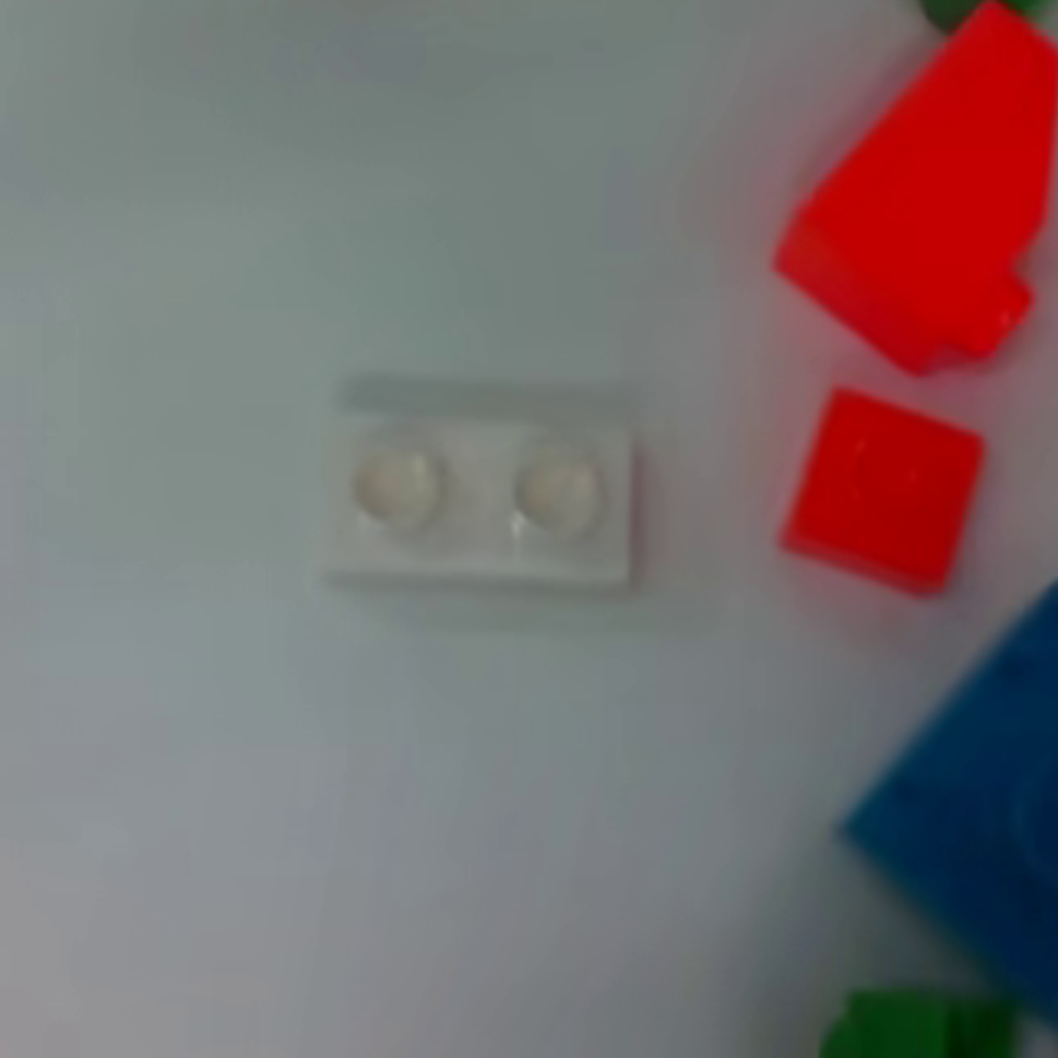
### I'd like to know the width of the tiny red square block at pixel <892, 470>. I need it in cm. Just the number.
1.6

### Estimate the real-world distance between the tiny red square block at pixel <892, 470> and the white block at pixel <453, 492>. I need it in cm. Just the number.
4.3

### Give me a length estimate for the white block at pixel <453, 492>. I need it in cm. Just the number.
3.0

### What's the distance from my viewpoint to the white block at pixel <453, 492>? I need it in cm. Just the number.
19.7

